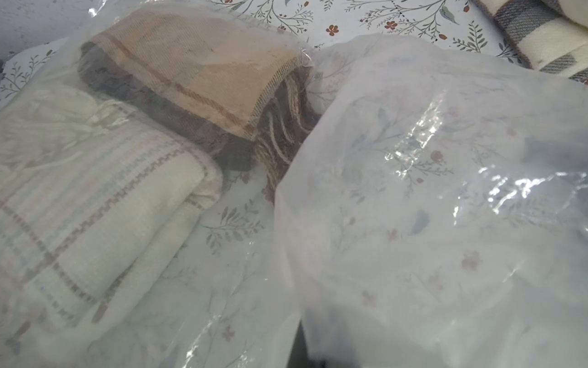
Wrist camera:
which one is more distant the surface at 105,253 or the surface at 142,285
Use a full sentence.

Of the surface at 105,253 and the surface at 142,285, the camera is farther from the surface at 142,285.

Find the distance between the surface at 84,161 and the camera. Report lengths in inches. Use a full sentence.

The surface at 84,161 is at a depth of 10.5 inches.

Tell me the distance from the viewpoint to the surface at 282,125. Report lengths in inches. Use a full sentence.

The estimated depth of the surface at 282,125 from the camera is 11.4 inches.

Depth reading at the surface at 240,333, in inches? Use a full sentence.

Seen from the camera, the surface at 240,333 lies at a depth of 11.1 inches.

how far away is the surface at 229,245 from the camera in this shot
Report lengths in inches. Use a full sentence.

In camera coordinates, the surface at 229,245 has a depth of 12.1 inches.

